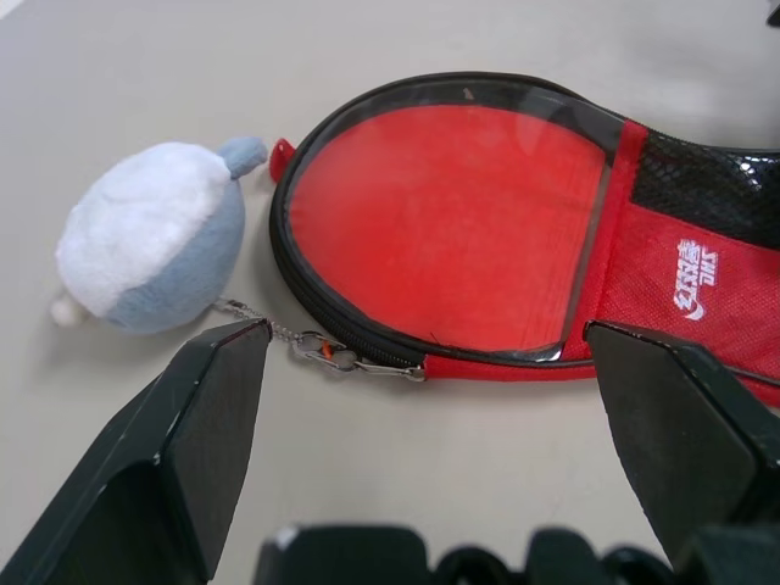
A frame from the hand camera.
Edge to edge, the round red paddle spans 0.14 metres.
Looking through the camera, the round red paddle is about 0.23 metres away.
